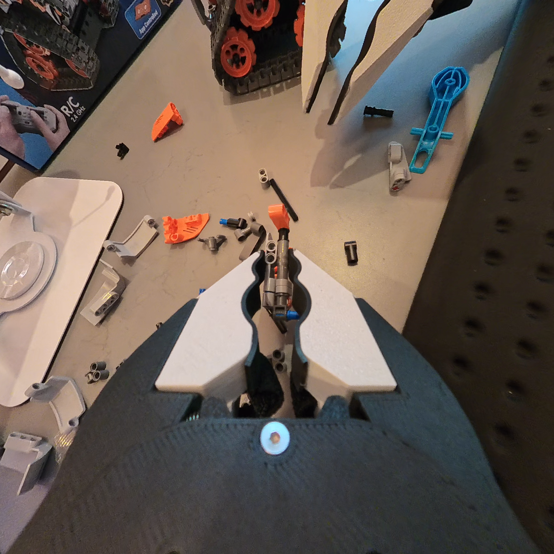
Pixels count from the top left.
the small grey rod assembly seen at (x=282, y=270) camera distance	0.135 m
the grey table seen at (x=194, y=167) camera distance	0.235 m
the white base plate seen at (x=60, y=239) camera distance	0.244 m
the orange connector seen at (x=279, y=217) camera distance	0.130 m
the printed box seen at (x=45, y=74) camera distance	0.259 m
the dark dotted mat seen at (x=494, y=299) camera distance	0.126 m
